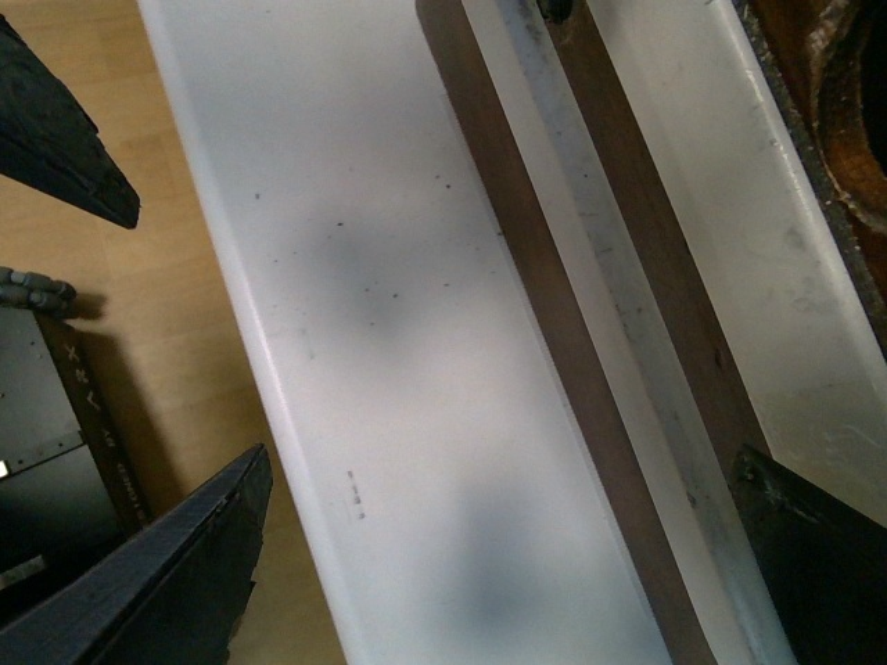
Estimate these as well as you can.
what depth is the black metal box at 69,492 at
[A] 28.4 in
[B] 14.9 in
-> A
